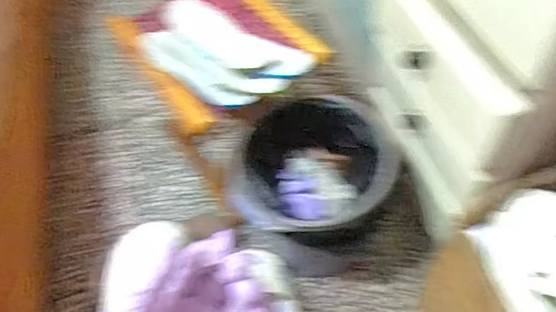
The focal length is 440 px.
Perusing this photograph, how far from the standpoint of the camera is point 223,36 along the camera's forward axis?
2.319ft

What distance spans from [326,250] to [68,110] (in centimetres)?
69.8

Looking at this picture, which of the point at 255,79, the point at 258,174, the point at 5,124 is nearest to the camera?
the point at 255,79

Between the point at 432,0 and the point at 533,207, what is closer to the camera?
the point at 533,207

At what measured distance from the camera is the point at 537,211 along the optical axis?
0.443m

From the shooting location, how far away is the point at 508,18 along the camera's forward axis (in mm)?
433

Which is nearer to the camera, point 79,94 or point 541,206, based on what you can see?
point 541,206

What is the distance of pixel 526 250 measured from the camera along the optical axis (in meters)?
0.443

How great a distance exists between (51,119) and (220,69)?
0.547 meters

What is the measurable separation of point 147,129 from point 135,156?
0.081 m

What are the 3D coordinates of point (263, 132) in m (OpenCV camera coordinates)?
(-0.025, -0.041, 0.750)

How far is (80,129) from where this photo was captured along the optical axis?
1.055 meters

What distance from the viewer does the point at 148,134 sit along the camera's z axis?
1.075m

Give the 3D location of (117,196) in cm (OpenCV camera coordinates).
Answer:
(-35.3, 9.0, 95.9)

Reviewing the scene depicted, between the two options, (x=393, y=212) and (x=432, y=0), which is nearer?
(x=432, y=0)

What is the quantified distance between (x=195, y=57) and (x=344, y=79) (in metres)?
0.490

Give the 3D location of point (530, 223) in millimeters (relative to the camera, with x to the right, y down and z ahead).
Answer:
(262, 70, 446)

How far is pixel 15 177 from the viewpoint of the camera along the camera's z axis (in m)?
0.824

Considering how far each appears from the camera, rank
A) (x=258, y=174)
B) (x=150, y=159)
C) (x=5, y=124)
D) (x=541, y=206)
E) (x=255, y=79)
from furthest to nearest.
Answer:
(x=150, y=159) > (x=5, y=124) > (x=258, y=174) > (x=255, y=79) > (x=541, y=206)

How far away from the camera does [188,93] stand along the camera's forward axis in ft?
2.087

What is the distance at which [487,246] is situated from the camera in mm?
477

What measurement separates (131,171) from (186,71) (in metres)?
0.441

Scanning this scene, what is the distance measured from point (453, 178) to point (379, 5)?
0.962 feet
